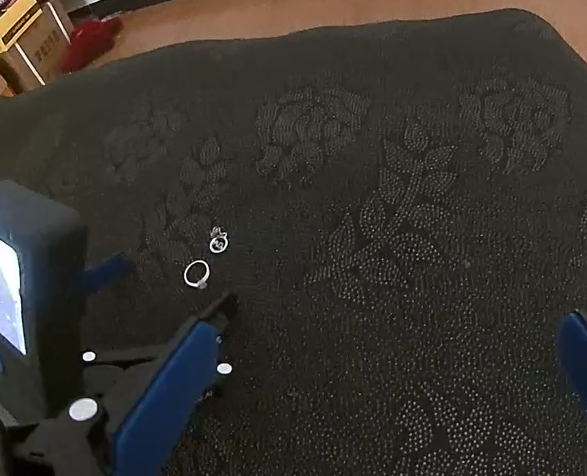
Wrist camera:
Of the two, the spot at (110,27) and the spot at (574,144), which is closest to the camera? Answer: spot at (574,144)
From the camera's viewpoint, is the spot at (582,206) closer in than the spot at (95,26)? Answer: Yes
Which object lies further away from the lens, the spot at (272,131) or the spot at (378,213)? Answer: spot at (272,131)
